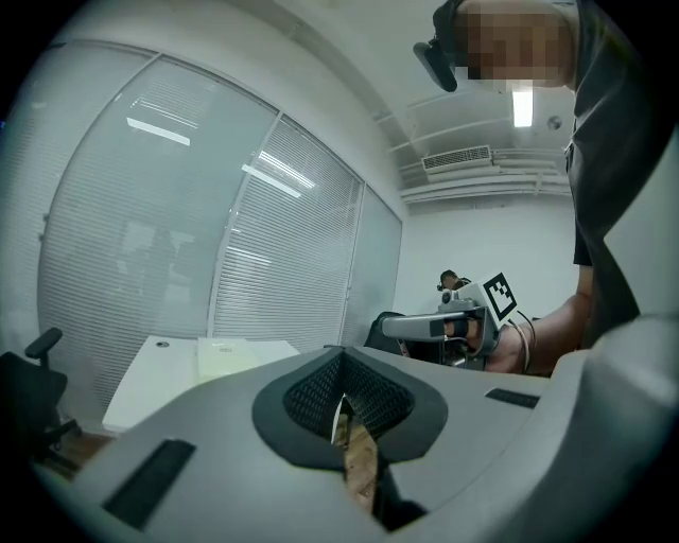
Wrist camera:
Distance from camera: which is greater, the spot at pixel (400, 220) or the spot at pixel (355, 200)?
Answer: The spot at pixel (400, 220).
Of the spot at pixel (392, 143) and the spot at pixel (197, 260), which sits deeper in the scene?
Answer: The spot at pixel (392, 143).
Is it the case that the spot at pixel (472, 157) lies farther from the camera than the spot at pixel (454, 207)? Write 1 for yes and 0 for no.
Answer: 0
